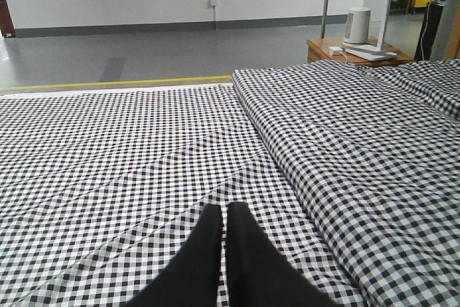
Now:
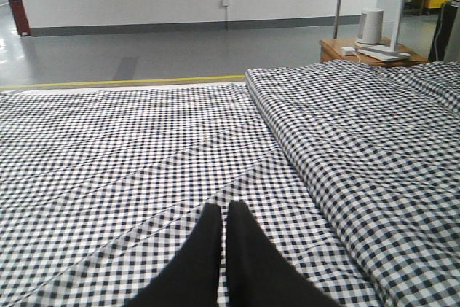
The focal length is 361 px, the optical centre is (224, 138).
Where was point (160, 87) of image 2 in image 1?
[147, 89]
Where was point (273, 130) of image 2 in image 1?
[260, 132]
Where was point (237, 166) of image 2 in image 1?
[224, 170]
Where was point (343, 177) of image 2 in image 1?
[330, 180]
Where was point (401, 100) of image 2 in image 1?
[388, 100]
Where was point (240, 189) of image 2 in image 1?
[226, 193]
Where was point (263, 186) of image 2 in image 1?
[250, 190]
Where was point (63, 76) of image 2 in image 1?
[48, 78]
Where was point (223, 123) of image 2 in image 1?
[210, 125]
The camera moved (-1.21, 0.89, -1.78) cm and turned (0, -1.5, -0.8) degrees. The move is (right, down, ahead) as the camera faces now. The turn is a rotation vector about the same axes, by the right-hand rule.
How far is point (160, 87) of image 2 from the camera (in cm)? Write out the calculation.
Match in image 1: (147, 89)
Lens distortion: small
With the camera's turn undone = (147, 89) rotated by (0, 1.5, 0.8) degrees = (158, 88)
Disparity in x = 158 − 160 = -2 px, too small to triangulate
Estimated depth ≈ 149.7 cm
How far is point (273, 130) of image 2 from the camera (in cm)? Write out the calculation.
Match in image 1: (260, 132)
Lens distortion: small
With the camera's turn undone = (260, 132) rotated by (0, 1.5, 0.8) degrees = (270, 133)
Disparity in x = 270 − 273 = -3 px, too small to triangulate
Estimated depth ≈ 108.3 cm
